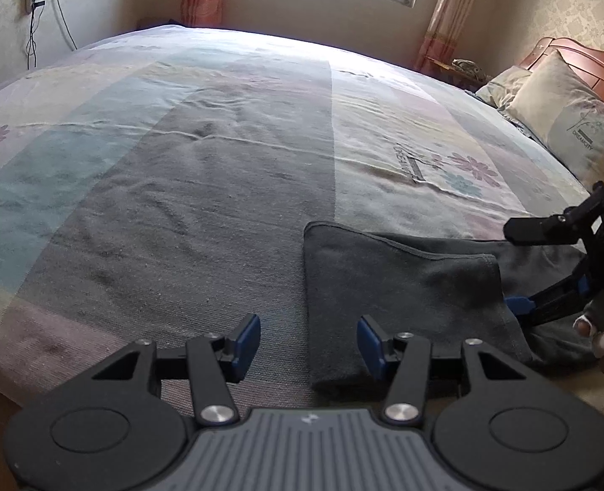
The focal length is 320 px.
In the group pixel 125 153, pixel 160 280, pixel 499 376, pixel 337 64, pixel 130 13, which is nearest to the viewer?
pixel 499 376

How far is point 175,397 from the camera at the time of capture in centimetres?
15.2

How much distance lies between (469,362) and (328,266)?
0.526 ft

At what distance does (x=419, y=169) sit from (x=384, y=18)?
234.7cm

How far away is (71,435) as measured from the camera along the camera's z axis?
0.143 ft

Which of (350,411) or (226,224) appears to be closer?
(350,411)

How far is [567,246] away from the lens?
1.154ft

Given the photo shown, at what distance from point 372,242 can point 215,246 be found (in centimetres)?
12.7

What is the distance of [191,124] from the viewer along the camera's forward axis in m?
0.374

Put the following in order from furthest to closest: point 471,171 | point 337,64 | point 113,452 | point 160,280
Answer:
point 337,64 → point 471,171 → point 160,280 → point 113,452

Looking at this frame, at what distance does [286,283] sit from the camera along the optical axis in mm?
227

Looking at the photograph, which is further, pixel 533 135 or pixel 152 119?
pixel 533 135

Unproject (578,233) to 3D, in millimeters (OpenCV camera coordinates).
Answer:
(173, -8, 139)

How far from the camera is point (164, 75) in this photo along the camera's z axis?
51.9 cm

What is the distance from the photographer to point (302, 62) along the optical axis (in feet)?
2.619

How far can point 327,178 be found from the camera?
335 millimetres

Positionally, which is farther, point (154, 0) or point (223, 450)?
point (154, 0)

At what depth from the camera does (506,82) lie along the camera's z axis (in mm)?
1271

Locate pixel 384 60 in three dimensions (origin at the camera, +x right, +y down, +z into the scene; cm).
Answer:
(67.3, -152.4, 220.3)

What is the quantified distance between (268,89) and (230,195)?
352 millimetres

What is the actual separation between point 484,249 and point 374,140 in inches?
9.78

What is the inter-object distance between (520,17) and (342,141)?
2386 mm

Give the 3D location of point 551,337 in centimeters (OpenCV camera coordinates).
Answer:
(24.0, 8.9, 22.1)
